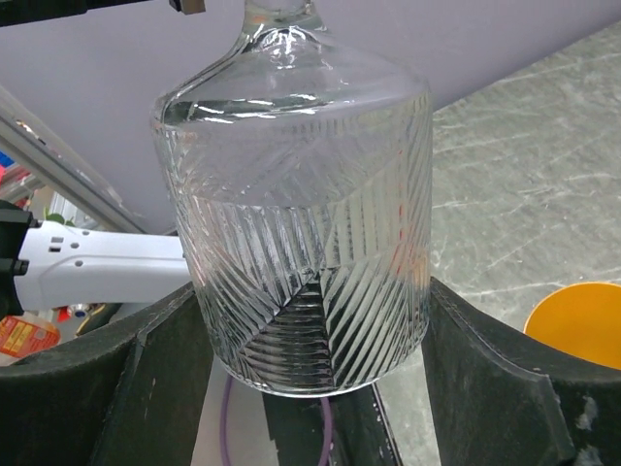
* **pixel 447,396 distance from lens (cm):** 10
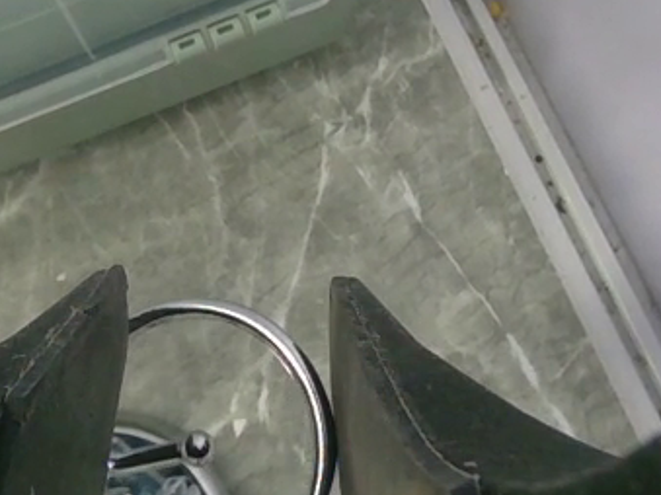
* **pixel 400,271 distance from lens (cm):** 49
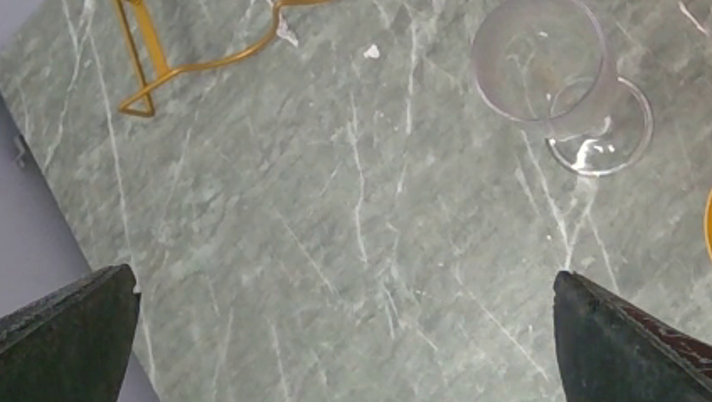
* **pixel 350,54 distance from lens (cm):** 56
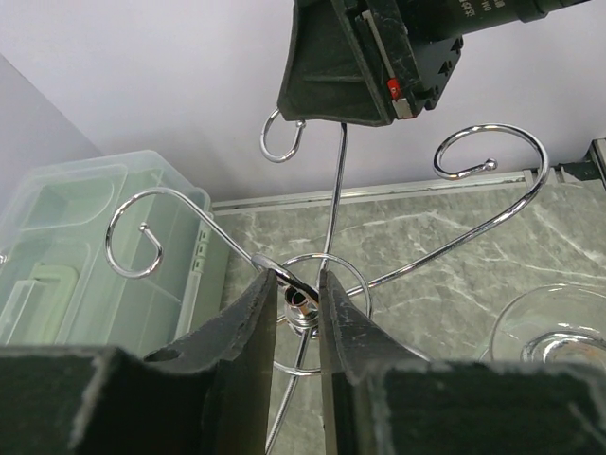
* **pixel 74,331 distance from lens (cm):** 36
